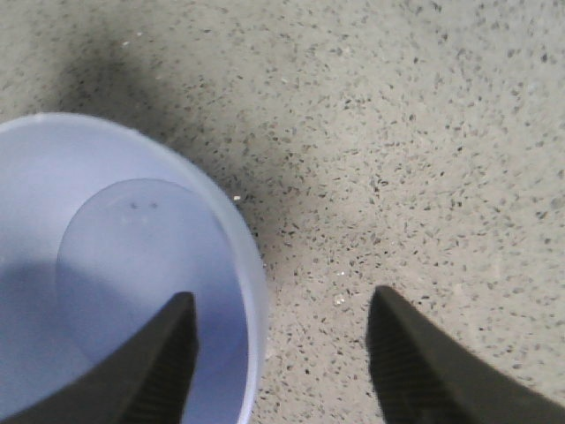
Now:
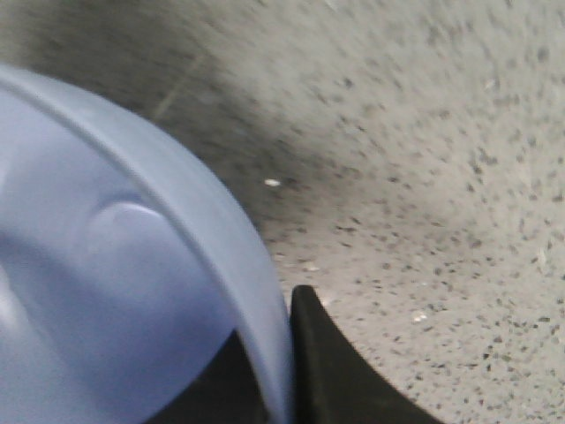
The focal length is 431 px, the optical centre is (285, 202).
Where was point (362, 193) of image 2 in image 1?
[300, 205]
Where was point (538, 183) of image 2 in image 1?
[414, 198]
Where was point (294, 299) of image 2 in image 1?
on the gripper
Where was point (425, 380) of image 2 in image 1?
[344, 354]
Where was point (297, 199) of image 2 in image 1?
[254, 210]
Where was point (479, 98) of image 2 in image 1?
[375, 141]
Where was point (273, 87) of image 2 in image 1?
[241, 130]
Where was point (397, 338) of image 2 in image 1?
[324, 319]
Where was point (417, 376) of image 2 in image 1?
[338, 351]
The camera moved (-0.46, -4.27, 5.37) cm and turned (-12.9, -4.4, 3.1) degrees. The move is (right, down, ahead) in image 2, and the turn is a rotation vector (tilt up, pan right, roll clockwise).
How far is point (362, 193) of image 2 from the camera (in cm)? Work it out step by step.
Same point in image 1: (300, 205)
Lens distortion: small
With the camera's turn undone = (300, 205) rotated by (12.9, 4.4, -3.1) degrees = (332, 104)
Shift in y = 104 - 193 = -89 px
Pixels from centre = 104 - 202 = -98 px
Depth = (focal length * move down - pixels from centre * move ahead) / shift = (431 * (-4.27) - (-98) * 5.37) / (-89) = (-1840.37 - (-526.26)) / (-89) = -1314.11 / (-89) = 14.8 cm
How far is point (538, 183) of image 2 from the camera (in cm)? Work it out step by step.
Same point in image 1: (414, 198)
Lens distortion: small
With the camera's turn undone = (414, 198) rotated by (12.9, 4.4, -3.1) degrees = (453, 89)
Shift in y = 89 - 183 = -94 px
Pixels from centre = 89 - 202 = -113 px
Depth = (focal length * move down - pixels from centre * move ahead) / shift = (431 * (-4.27) - (-113) * 5.37) / (-94) = (-1840.37 - (-606.81)) / (-94) = -1233.56 / (-94) = 13.1 cm
